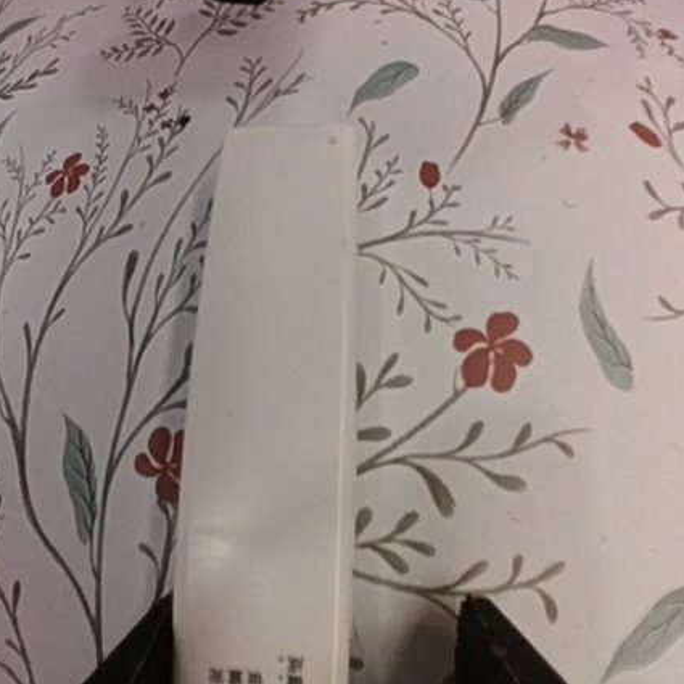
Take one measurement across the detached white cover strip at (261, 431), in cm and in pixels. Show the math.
True size ≈ 2.7 cm
Edge pixels: (187, 430), (353, 433)
Size in pixels = sqrt((353 - 187)^2 + (433 - 430)^2) = 166 px
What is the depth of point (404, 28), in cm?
15.2
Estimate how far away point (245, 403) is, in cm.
8.9
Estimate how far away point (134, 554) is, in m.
0.10
